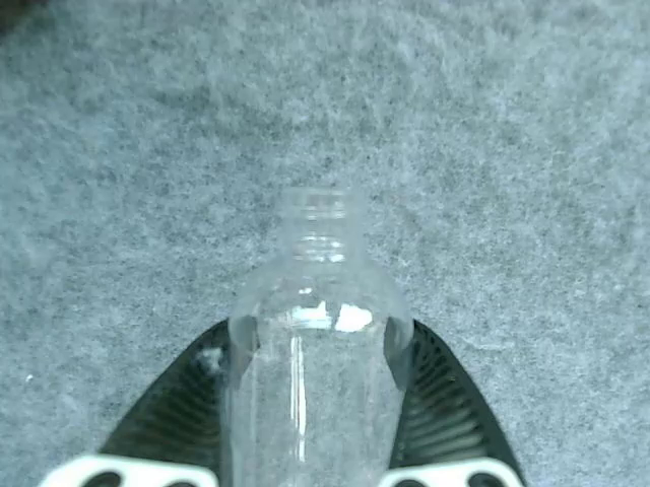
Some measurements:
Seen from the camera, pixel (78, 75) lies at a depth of 5.4 inches.
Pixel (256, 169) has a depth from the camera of 5.9 inches.
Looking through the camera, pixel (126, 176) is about 5.7 inches away.
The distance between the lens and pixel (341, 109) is 5.8 inches.
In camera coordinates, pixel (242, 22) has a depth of 5.5 inches.
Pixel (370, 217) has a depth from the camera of 6.1 inches.
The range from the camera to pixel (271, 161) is 5.9 inches.
